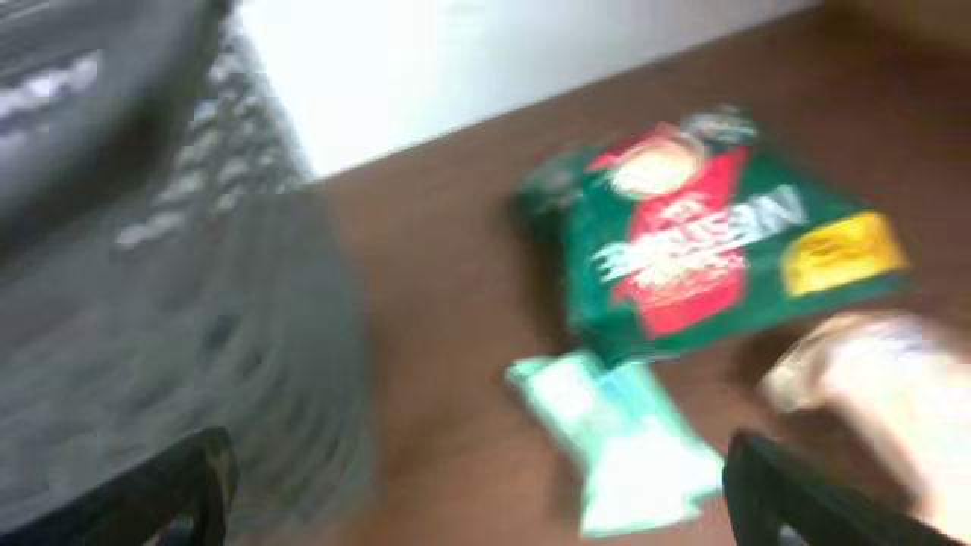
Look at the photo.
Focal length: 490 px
(1) Which vertical edge of the frame is not the closest one to the beige packet located at (x=880, y=381), left or right? Answer in JSON.
Solution: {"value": "left"}
(2) To shift a digital zoom from framing the beige packet located at (x=880, y=381) to framing the teal packet located at (x=622, y=442), which horizontal direction must the view pan in the image, right or left? Answer in JSON.
Solution: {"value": "left"}
